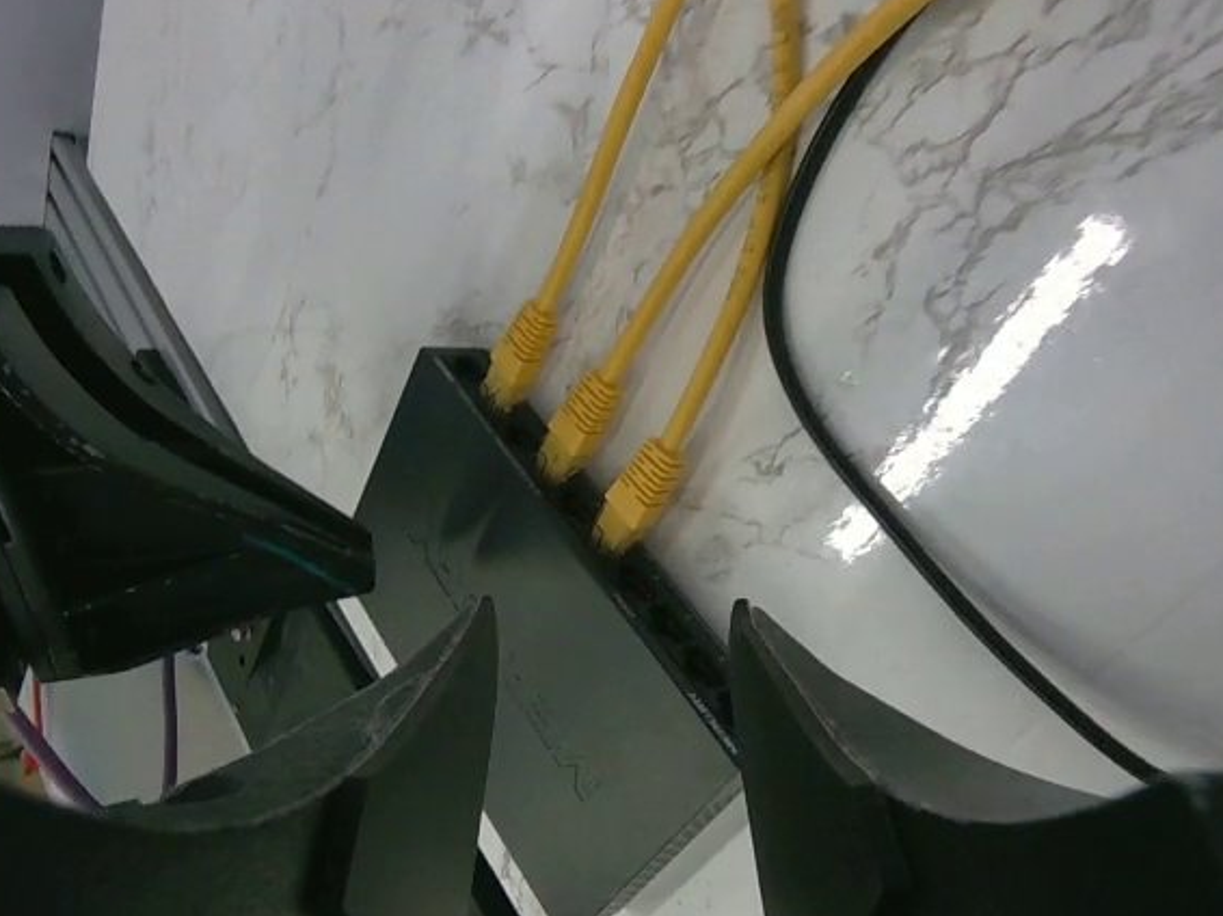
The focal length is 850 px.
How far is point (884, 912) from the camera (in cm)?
6.3
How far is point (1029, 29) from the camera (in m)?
0.158
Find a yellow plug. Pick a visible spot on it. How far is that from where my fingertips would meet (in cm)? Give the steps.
Where the fingertips would meet: at (611, 628), depth ≈ 14.9 cm
Yellow plug: at (519, 357), depth ≈ 24.4 cm
Ahead = object depth − fingertip depth = 24.4 − 14.9 = 9.5 cm
Right of the fingertips ≈ -2.8 cm
Down from the fingertips ≈ -6.5 cm
Straight-line distance = √(ahead² + right² + down²) = √(9.5² + (-2.8)² + (-6.5)²) = 11.8 cm
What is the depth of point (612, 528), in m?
0.227
